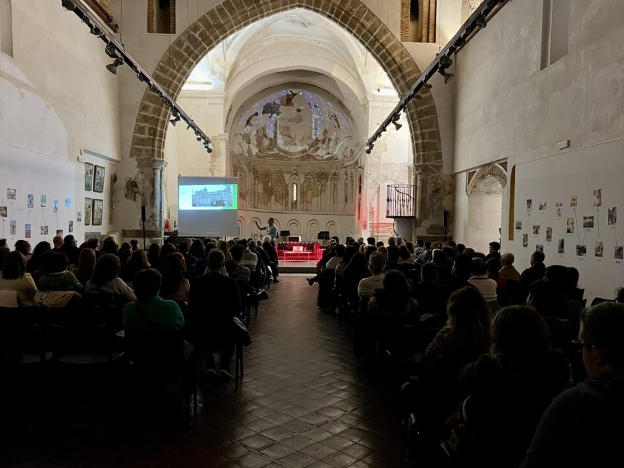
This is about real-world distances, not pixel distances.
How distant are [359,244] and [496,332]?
26.2 feet

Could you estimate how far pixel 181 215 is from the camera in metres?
14.2

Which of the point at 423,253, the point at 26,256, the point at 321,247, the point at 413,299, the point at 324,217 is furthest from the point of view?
the point at 324,217

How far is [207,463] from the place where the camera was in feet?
9.86

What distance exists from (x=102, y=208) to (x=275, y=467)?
1114 centimetres

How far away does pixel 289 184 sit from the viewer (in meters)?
28.0

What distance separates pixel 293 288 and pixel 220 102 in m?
11.4

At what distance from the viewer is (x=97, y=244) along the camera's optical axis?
7.91m

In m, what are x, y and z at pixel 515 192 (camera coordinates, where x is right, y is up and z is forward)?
(3.99, 0.81, 9.38)

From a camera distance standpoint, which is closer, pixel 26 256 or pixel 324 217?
pixel 26 256

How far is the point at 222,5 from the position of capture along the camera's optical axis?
13701 mm

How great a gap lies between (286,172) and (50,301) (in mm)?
24303

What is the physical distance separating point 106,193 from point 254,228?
563 inches

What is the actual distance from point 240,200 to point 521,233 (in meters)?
18.7

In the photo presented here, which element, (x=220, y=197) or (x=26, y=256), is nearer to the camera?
(x=26, y=256)

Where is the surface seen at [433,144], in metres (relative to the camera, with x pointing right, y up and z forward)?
(3.52, 2.60, 13.90)

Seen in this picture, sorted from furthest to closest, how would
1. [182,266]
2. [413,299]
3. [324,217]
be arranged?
[324,217] → [182,266] → [413,299]

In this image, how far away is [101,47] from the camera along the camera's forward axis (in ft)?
39.1

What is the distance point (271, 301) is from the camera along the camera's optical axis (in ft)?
31.0

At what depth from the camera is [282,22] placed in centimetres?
1945

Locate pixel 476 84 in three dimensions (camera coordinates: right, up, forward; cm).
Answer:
(406, 370, 1185)

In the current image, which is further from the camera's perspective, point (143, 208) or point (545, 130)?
point (143, 208)

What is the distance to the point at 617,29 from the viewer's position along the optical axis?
245 inches
